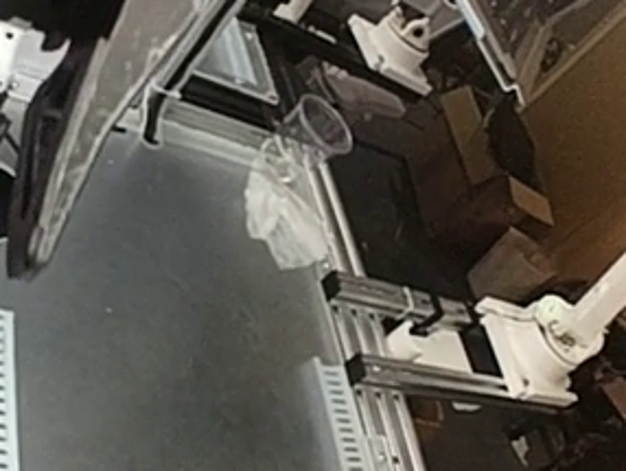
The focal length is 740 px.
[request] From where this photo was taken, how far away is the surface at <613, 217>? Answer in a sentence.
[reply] From where the picture was taken, the surface at <613, 217> is about 2459 millimeters away.
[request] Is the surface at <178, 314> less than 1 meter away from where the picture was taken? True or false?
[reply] True
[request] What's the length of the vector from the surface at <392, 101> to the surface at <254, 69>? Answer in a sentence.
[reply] The surface at <254, 69> lies at a distance from the surface at <392, 101> of about 388 millimeters.
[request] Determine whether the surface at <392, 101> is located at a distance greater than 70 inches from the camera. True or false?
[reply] False
